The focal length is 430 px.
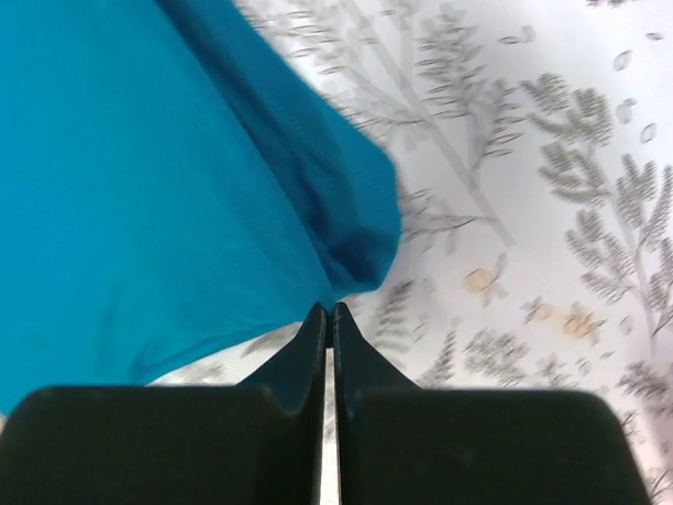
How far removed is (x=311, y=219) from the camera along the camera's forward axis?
16.2 centimetres

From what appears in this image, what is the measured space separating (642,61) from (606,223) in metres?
0.052

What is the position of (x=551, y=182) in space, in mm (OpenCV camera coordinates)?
(75, -25, 150)

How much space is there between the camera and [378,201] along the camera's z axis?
0.156 meters

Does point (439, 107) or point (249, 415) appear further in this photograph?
point (439, 107)

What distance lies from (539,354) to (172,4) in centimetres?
19.1

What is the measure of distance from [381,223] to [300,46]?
6.9cm

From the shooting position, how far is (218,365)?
0.700 ft

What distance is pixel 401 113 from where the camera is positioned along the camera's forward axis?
0.502ft

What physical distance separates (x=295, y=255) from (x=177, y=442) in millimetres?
138

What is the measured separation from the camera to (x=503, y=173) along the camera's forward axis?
0.153m

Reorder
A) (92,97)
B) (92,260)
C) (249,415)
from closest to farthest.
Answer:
1. (249,415)
2. (92,97)
3. (92,260)

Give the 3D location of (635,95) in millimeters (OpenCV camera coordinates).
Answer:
(94, -50, 136)

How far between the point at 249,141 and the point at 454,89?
0.075m

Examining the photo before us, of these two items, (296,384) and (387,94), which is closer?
(296,384)

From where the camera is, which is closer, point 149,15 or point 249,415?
point 249,415

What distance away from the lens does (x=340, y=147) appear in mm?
152

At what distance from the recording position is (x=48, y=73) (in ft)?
0.546

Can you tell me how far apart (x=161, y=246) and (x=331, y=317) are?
3.75 inches

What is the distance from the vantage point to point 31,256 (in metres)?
0.198

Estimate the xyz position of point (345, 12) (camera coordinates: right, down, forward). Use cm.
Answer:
(0.3, -8.1, 14.5)

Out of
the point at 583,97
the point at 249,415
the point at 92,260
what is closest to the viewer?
the point at 249,415

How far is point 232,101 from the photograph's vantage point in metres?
0.156
